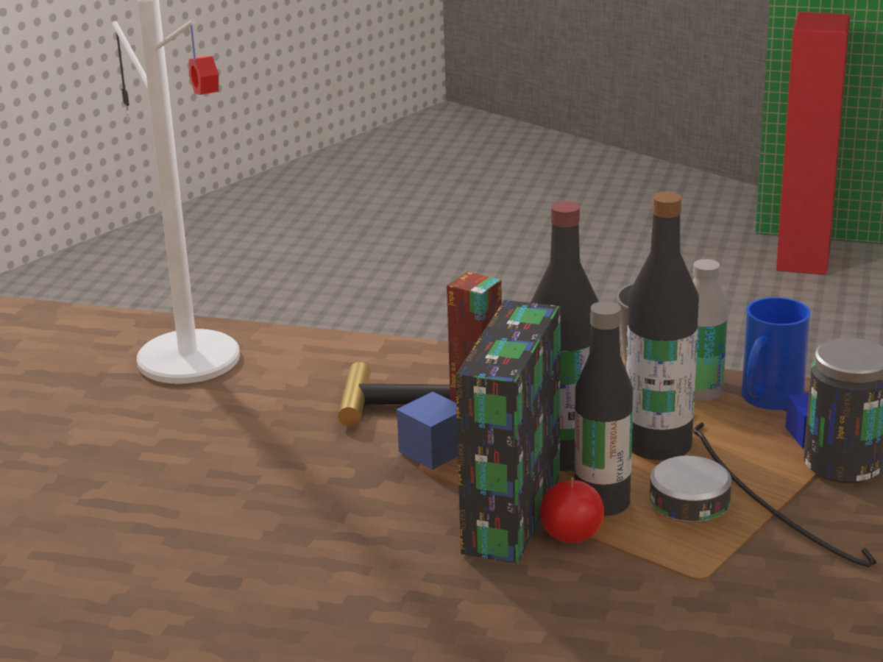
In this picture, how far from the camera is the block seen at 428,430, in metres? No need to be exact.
1.8 meters
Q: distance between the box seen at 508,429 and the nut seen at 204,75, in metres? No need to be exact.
0.5 meters
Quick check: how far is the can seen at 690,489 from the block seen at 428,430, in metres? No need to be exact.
0.3 meters
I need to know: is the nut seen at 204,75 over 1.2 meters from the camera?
yes
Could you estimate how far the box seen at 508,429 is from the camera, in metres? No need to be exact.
1.6 meters
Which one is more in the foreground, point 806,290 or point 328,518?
point 328,518
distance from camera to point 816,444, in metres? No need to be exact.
1.8 meters
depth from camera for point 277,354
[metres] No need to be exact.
2.1 meters
